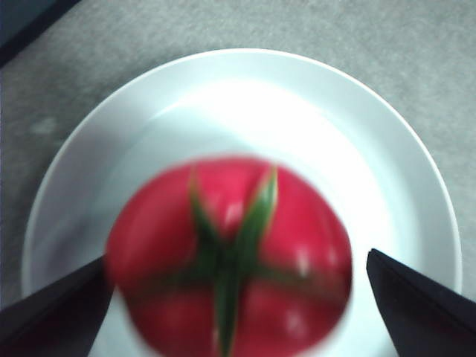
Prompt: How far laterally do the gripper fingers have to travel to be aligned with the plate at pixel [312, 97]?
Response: Right: 1.3 in.

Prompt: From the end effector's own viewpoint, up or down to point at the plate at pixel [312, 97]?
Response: Up.

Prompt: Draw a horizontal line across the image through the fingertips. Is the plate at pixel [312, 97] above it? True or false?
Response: True.

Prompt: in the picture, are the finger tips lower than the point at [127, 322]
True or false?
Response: False.

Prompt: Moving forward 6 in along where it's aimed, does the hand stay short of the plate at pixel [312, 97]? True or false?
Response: False.

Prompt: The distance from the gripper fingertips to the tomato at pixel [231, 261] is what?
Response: ~1.3 in.

